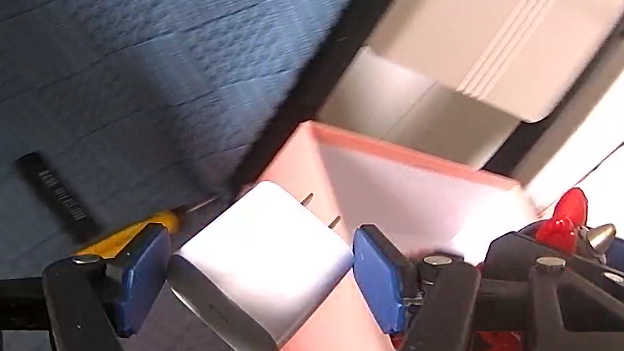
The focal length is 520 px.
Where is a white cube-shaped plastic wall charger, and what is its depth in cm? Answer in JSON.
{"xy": [265, 265], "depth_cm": 13.8}
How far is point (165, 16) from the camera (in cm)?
35.3
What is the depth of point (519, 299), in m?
0.090
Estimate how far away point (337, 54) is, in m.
0.382
